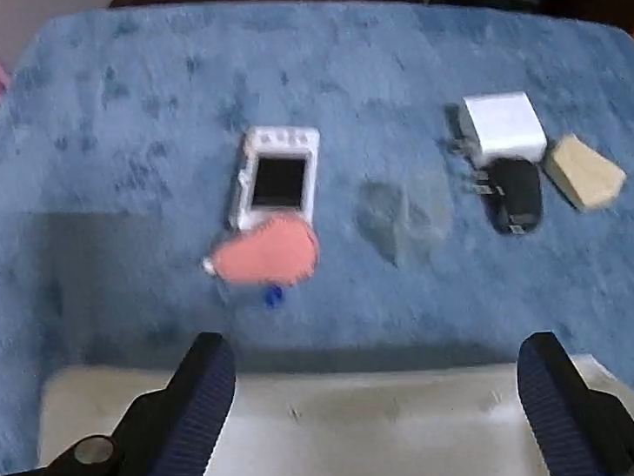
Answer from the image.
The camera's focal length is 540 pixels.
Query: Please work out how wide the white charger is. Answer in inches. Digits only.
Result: 2.5
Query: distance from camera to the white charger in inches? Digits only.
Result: 15.9
